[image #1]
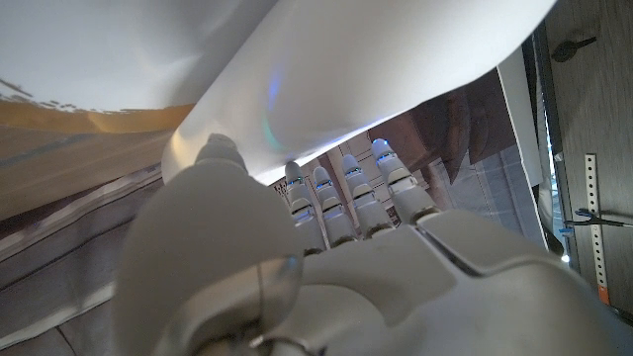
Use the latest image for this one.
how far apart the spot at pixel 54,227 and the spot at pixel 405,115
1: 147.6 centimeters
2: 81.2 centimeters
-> 2
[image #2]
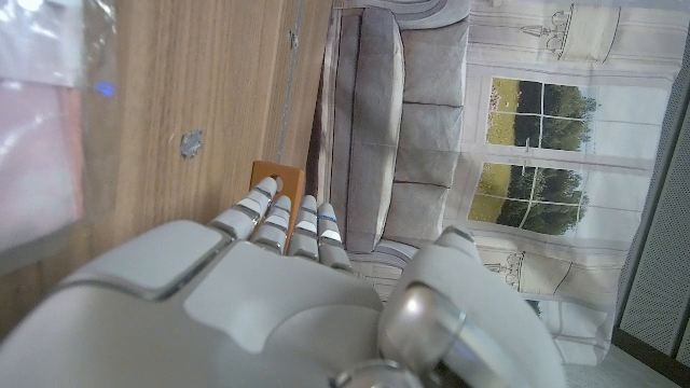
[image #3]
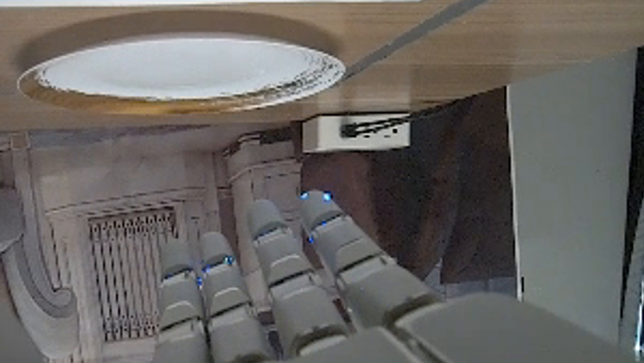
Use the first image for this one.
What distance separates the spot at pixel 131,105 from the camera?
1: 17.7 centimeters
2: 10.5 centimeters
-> 1
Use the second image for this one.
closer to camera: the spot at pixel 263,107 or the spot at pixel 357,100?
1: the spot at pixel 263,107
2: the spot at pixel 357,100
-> 1
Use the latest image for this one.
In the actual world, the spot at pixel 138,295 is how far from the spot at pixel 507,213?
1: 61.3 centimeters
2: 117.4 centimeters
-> 1
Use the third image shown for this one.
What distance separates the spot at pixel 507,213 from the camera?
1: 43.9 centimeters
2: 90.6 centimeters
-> 2
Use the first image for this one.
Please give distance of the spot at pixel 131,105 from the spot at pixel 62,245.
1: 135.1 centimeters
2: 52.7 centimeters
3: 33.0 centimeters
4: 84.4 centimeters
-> 2
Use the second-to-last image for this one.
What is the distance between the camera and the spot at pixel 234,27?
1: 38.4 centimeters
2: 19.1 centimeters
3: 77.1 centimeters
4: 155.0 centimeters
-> 2
